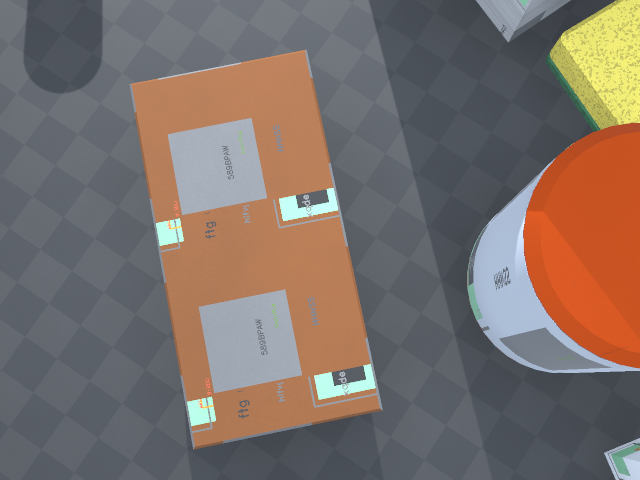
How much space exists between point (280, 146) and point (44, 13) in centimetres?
15.8

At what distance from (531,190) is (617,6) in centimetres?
13.2

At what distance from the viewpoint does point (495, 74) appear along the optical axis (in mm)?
374

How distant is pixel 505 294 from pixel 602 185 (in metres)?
0.054

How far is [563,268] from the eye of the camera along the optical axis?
24.9 centimetres

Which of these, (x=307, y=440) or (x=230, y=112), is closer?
(x=230, y=112)

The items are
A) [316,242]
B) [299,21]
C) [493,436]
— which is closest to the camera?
[316,242]

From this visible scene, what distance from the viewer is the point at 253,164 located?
0.286 m

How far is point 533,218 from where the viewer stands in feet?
0.832

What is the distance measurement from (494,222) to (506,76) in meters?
0.083

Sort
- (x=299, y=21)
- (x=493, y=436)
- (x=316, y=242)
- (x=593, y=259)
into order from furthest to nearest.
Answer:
(x=299, y=21) → (x=493, y=436) → (x=316, y=242) → (x=593, y=259)

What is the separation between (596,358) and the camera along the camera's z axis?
0.833 ft

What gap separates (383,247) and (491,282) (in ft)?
0.219

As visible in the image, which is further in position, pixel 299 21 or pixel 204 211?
pixel 299 21

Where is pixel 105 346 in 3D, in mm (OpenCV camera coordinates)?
(-89, 44, 355)

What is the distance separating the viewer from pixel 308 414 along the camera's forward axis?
0.272 metres

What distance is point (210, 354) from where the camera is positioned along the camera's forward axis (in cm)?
27.6

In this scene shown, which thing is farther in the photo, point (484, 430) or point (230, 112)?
point (484, 430)

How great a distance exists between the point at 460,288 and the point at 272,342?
0.111 m

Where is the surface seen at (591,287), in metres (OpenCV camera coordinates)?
(0.078, 0.014, 0.248)

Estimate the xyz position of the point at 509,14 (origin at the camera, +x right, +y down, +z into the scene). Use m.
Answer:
(0.079, -0.094, 0.357)

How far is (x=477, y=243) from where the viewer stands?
1.139ft

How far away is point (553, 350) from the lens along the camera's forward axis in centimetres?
28.0
